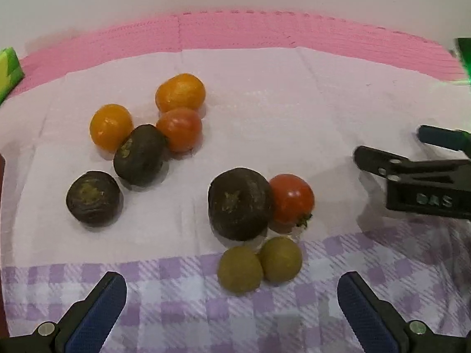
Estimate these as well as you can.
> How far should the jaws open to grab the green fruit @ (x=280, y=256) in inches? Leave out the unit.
0.9
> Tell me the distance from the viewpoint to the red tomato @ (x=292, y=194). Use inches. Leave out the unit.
5.4
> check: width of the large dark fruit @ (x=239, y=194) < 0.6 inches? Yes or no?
No
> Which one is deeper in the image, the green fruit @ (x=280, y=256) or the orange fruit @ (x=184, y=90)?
orange fruit
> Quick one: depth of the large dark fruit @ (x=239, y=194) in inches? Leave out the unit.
5.1
